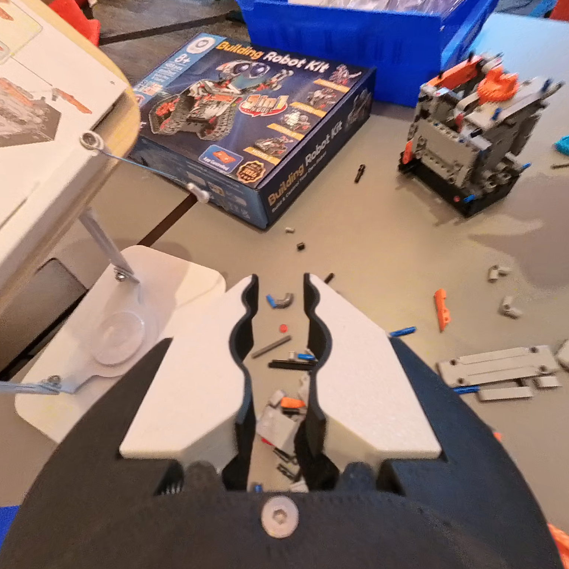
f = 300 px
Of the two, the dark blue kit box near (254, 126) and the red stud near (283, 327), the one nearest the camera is the red stud.
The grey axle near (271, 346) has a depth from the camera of twenty-nine centimetres.
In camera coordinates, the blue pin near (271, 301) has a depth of thirty-one centimetres.
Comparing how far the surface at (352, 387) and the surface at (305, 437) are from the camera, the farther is the surface at (305, 437).
